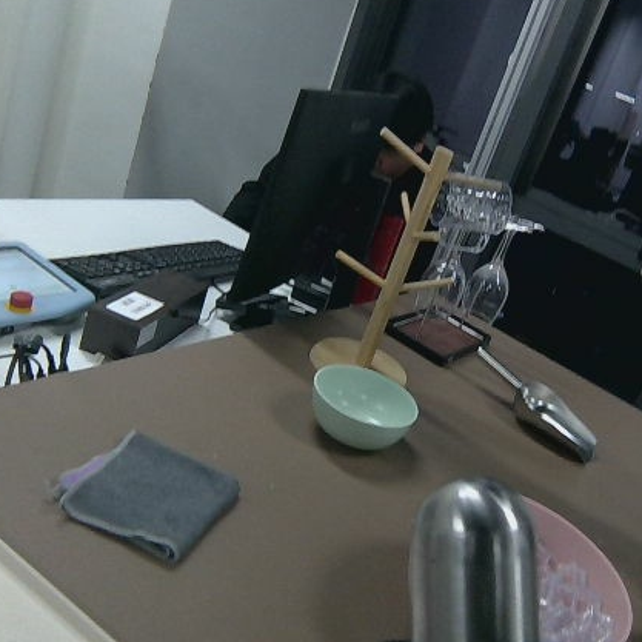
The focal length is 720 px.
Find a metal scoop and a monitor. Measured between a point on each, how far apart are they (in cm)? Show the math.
Metal scoop: pixel (541, 411), depth ~ 107.5 cm
Monitor: pixel (322, 200), depth ~ 117.5 cm
Gap across the image ~ 47.6 cm
Depth gap = 117.5 - 107.5 = 10.0 cm
Straight-line distance = sqrt(gap across the image**2 + depth gap**2) = sqrt(47.6**2 + 10.0**2) = 48.6 cm
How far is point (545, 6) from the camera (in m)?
1.315
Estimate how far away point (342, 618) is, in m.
0.605
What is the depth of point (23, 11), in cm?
226.6
